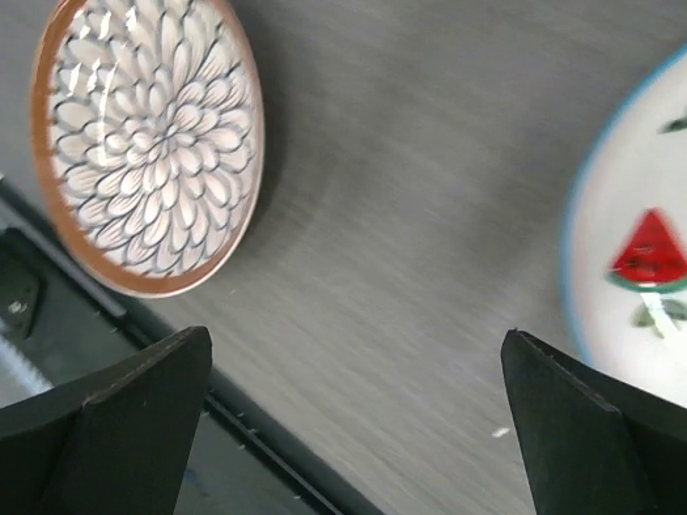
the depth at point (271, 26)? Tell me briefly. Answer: Approximately 308 millimeters.
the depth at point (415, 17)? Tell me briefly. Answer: The camera is 266 millimeters from point (415, 17).
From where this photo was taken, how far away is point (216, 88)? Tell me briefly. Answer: Close to 325 millimeters.
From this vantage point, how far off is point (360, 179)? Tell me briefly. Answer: Somewhere near 294 millimeters.
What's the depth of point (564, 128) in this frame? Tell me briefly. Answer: 238 millimeters.
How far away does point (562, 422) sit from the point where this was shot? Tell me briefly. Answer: Maybe 102 millimeters.
